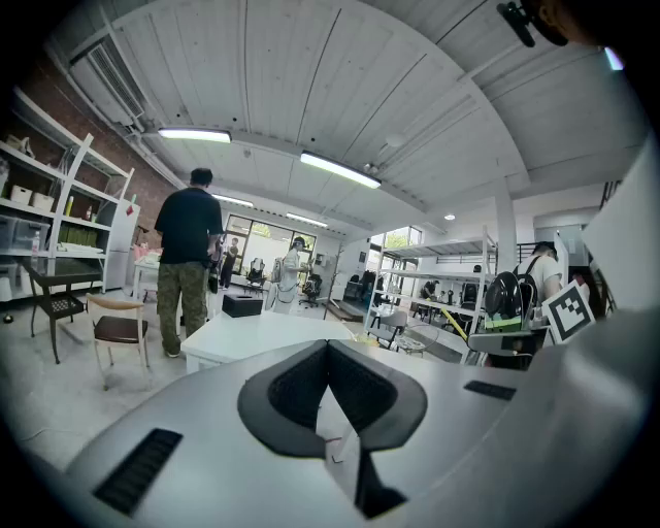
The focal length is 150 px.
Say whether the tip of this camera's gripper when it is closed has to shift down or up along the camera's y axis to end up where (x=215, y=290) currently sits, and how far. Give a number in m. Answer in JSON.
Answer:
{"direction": "down", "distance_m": 0.311}

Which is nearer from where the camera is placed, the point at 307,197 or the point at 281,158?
the point at 281,158

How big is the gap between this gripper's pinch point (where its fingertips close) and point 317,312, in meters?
4.376

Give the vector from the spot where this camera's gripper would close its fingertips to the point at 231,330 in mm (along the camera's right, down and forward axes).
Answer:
(-440, 245, 496)

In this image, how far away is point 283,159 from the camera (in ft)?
7.791

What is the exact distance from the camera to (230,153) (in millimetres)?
2242

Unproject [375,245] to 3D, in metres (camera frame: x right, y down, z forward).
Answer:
(1.954, -0.752, 6.086)

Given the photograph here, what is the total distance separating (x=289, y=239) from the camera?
212.04 inches

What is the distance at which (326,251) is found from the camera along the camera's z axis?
18.741ft

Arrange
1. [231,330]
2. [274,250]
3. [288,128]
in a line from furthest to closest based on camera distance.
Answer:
[274,250], [288,128], [231,330]

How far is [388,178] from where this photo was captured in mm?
2374

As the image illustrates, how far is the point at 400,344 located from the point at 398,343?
3.2cm

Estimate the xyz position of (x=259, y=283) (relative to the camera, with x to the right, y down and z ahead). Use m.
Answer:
(-1.876, 0.512, 4.071)

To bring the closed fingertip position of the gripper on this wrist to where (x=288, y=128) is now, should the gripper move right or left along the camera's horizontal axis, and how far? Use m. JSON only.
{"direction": "left", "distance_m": 0.539}

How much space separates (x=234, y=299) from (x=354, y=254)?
5.440 m

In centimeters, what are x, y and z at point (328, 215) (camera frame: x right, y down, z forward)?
(2.8, -137.0, 417.1)

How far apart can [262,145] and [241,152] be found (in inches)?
31.23

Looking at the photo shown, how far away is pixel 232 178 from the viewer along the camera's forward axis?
3.203 m

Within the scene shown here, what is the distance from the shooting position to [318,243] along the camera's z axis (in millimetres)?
5609

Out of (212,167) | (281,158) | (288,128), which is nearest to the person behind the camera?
(288,128)

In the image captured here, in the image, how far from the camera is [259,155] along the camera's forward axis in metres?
2.306

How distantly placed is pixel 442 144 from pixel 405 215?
1.973 metres

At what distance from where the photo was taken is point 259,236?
16.736 feet

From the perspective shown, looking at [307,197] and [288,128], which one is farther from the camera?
[307,197]

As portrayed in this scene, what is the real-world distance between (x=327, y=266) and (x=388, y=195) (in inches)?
137.21

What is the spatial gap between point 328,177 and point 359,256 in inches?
146.55

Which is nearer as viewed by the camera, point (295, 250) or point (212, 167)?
point (295, 250)
